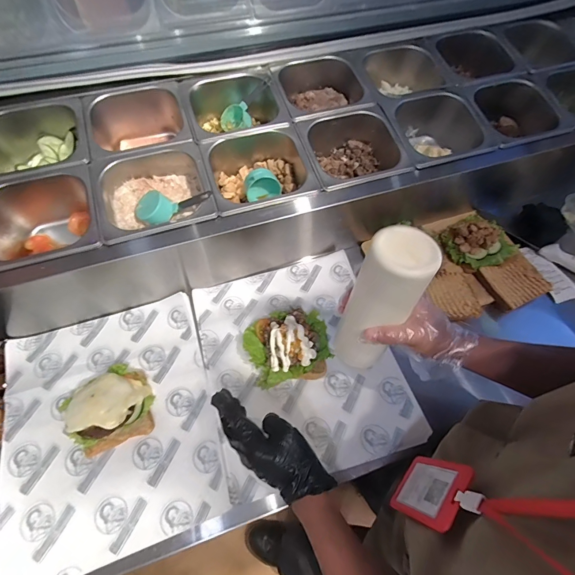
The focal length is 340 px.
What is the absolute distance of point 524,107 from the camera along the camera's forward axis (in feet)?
2.52

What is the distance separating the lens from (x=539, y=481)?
0.866 ft

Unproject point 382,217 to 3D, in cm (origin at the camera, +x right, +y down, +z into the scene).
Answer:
(18.9, -13.9, 67.1)

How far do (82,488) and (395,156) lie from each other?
28.48 inches

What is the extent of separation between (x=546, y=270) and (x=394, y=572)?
59.3cm

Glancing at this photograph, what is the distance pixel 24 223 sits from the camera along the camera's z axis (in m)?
0.57

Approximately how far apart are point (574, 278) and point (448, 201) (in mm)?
280

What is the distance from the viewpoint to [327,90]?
0.70 m

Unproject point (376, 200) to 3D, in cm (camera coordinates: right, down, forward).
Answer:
(17.1, -16.7, 64.4)

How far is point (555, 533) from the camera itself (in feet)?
0.75

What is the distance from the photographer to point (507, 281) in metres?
0.62

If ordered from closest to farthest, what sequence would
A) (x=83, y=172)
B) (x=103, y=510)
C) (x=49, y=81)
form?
(x=103, y=510)
(x=83, y=172)
(x=49, y=81)

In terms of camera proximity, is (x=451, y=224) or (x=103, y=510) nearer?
(x=103, y=510)

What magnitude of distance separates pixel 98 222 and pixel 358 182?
16.57 inches

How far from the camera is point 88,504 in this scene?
45.7cm

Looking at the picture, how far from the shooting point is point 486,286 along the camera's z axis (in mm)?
622

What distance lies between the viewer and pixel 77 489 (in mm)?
467

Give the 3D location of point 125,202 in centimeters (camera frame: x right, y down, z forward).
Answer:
(-27.4, -14.3, 56.9)

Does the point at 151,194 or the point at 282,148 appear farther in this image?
the point at 282,148

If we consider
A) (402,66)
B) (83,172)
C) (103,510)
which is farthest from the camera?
(402,66)

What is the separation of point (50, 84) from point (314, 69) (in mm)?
500

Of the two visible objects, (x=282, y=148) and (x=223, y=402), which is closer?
(x=223, y=402)

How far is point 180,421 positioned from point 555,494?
0.45 metres
